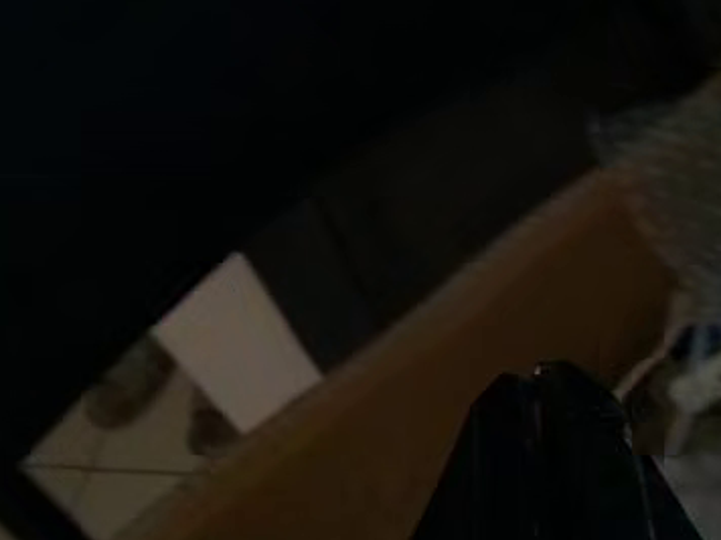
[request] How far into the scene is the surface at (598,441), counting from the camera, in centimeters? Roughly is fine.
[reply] approximately 8 cm
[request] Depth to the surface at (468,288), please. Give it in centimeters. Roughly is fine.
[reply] approximately 28 cm
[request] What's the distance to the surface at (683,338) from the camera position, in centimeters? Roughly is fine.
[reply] approximately 28 cm
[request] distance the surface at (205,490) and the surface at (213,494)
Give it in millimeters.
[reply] approximately 4 mm
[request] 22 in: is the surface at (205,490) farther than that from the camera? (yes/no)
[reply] no
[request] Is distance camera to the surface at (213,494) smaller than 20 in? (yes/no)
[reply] yes
